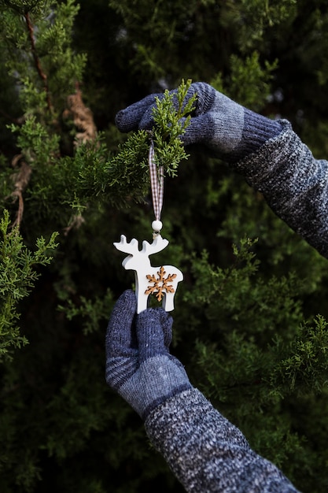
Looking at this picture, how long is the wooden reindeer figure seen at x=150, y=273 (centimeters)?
Measured along its longest side, the wooden reindeer figure seen at x=150, y=273 is about 10 cm.

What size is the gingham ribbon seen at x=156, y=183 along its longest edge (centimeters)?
The physical length of the gingham ribbon seen at x=156, y=183 comes to roughly 9 cm.

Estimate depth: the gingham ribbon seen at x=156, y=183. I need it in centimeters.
Relative to the camera, the gingham ribbon seen at x=156, y=183 sits at a depth of 82 cm.

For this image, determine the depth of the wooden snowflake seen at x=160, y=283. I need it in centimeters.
From where the picture was taken, the wooden snowflake seen at x=160, y=283 is about 85 cm away.

